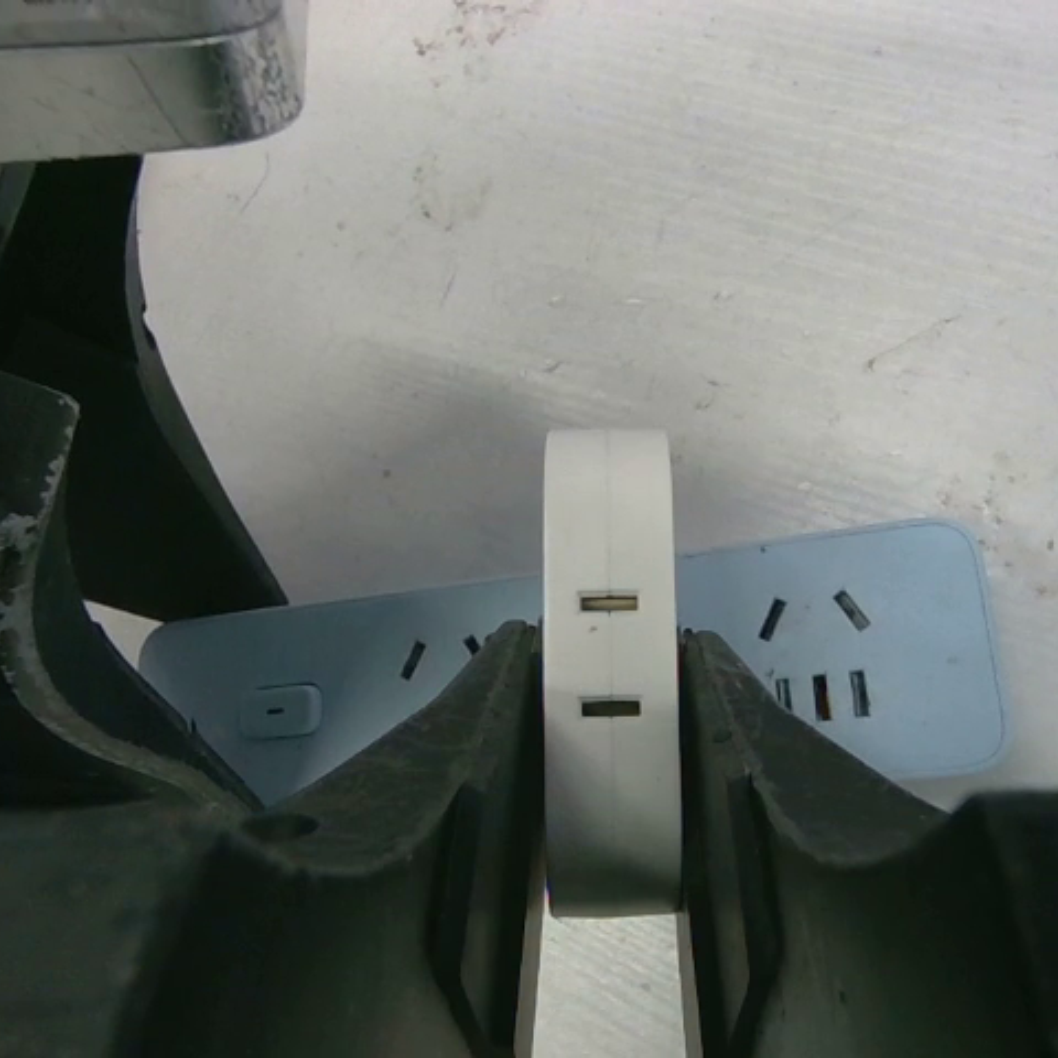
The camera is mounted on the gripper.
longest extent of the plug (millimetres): 62
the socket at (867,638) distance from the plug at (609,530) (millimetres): 81
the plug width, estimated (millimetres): 17
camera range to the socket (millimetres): 184
